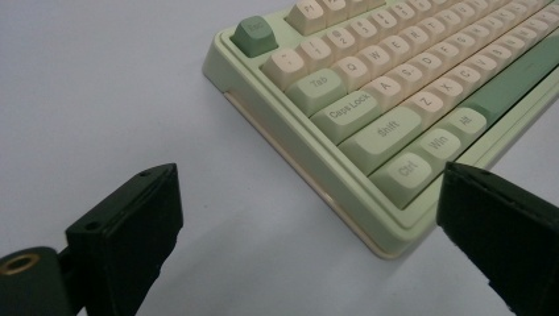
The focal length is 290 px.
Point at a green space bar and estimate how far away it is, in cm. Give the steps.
Position in the image: (501, 92)
Endpoints: (507, 67), (527, 92)
Size in the image = √((527 − 507)² + (92 − 67)²) = 32 px
Real size ≈ 1.8 cm
Distance = focal length × real size / size in the image = 290 × 1.8 / 32 = 16.3 cm
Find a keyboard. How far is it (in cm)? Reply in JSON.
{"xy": [386, 88], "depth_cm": 14.0}
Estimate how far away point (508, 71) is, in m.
0.16
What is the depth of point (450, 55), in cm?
16.2
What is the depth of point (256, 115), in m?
0.15
